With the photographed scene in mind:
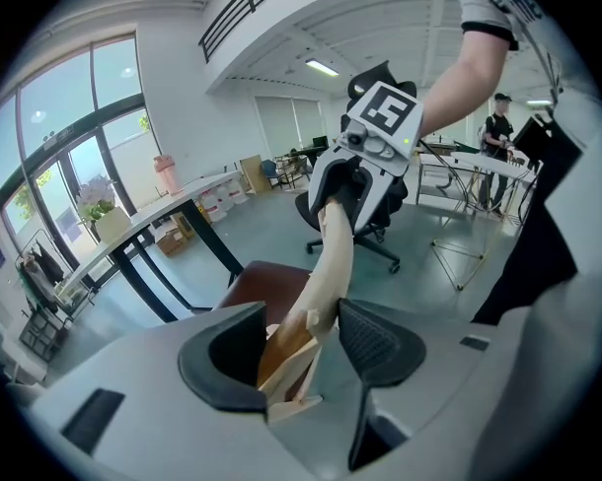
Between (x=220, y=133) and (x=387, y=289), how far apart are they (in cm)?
392.1

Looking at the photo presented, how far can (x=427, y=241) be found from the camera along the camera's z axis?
1.000m

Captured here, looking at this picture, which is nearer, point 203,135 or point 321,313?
point 321,313

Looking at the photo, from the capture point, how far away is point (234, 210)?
2.625m

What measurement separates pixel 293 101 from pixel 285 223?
4952 millimetres

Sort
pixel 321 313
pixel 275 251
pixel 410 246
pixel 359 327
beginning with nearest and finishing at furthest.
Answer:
pixel 359 327 → pixel 321 313 → pixel 410 246 → pixel 275 251

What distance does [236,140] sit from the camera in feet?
9.520

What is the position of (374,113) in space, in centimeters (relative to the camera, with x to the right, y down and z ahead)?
(9.0, -15.4, 13.4)

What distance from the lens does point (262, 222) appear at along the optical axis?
6.475 feet

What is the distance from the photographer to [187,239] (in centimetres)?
203.9

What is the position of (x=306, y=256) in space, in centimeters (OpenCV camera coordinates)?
(4.5, 13.6, 123.0)

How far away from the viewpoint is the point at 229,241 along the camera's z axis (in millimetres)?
1721

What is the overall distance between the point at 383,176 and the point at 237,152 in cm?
383.6

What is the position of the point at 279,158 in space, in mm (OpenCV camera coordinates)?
(-643, -2474, 4058)

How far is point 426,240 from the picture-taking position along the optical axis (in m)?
1.010

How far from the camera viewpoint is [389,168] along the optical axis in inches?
6.36

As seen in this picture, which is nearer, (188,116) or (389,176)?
(389,176)

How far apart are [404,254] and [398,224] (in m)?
0.424

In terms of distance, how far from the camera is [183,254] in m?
1.732

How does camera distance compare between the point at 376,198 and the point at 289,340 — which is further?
the point at 376,198

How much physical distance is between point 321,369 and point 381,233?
3.495 ft

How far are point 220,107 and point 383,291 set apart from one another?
424.2 cm

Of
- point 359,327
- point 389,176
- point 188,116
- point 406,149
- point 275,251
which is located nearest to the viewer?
point 359,327
